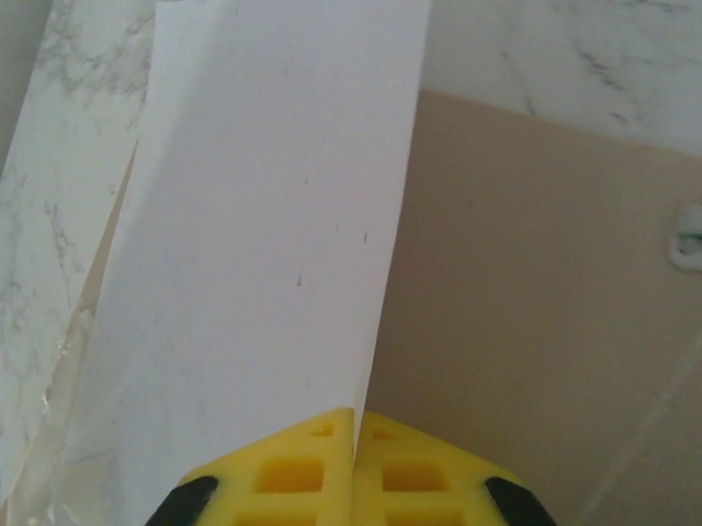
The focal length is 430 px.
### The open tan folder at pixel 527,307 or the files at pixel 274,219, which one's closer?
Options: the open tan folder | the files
the open tan folder

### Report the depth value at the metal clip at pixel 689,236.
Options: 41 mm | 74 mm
74 mm

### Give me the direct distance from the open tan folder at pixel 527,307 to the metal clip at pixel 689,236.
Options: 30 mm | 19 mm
30 mm

